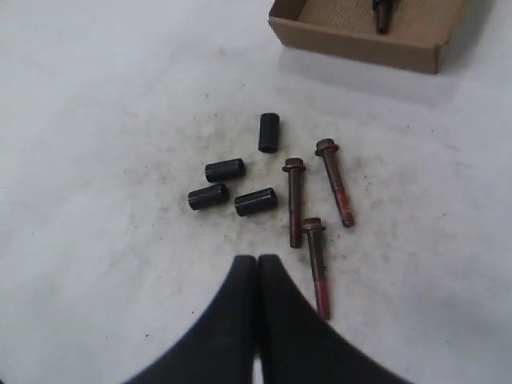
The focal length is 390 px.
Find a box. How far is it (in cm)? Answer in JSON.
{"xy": [360, 44], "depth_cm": 32.9}
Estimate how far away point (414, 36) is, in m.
0.34
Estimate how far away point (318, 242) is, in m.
0.30
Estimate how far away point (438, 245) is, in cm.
28.0
